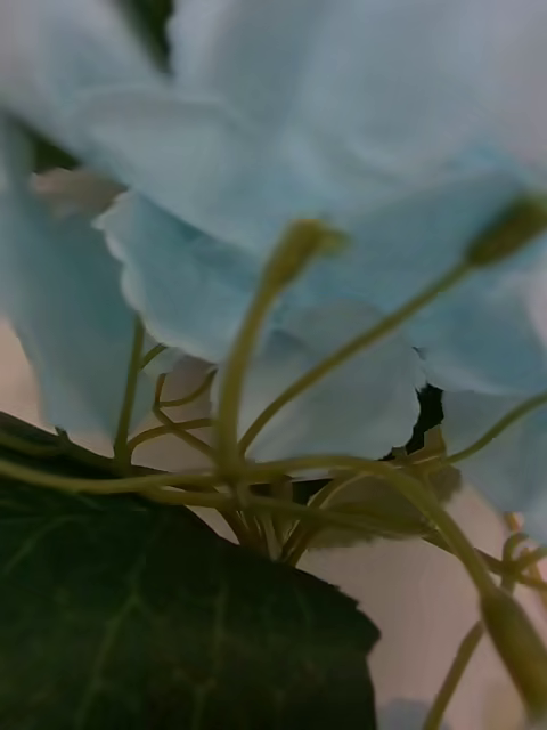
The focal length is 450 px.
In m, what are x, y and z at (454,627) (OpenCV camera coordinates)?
(0.066, 0.095, 0.160)

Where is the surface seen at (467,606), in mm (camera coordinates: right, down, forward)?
(72, 88, 161)

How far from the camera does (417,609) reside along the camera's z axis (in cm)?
15.7

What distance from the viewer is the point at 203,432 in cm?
14.3

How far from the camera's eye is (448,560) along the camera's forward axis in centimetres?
16.0

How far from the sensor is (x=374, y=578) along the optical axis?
0.15m

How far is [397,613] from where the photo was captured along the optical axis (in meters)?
0.15

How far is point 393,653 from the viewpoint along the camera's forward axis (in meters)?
0.15

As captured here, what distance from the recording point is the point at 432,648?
15.8 cm

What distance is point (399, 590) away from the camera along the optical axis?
15.5cm

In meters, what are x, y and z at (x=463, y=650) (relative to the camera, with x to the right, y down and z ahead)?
(0.070, 0.104, 0.160)

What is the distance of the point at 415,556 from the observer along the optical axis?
0.16 meters
